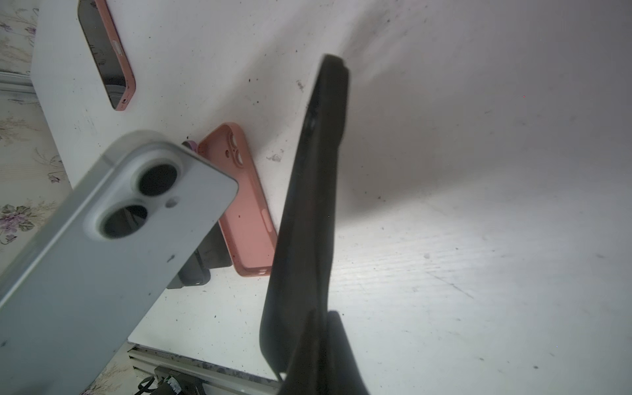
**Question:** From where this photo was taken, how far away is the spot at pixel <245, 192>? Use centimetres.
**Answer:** 23.2cm

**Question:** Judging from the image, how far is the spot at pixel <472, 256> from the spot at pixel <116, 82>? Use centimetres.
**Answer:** 46.5cm

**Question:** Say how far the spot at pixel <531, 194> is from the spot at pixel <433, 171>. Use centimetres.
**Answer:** 4.9cm

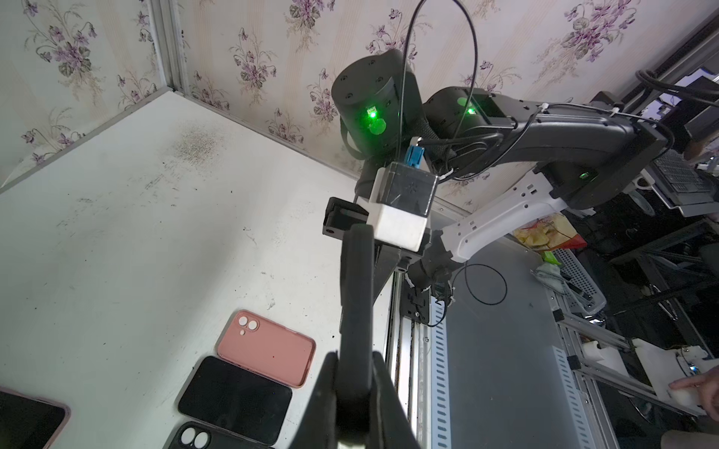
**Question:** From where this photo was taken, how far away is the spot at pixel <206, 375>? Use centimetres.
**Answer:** 37.4cm

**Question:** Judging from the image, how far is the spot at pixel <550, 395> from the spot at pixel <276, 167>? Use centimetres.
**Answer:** 83.3cm

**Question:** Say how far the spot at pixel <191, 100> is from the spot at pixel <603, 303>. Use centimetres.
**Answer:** 183.6cm

